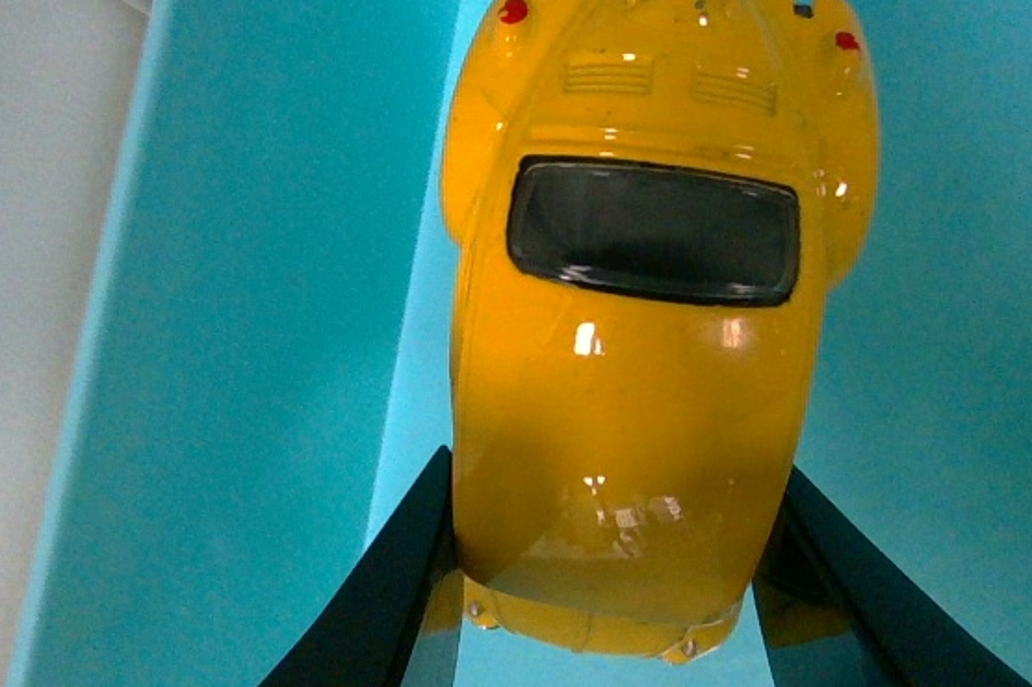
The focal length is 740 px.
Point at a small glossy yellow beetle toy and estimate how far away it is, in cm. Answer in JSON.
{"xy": [661, 166], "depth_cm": 6.9}
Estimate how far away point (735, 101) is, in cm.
7.1
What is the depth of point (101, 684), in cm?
14.5
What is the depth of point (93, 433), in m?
0.135
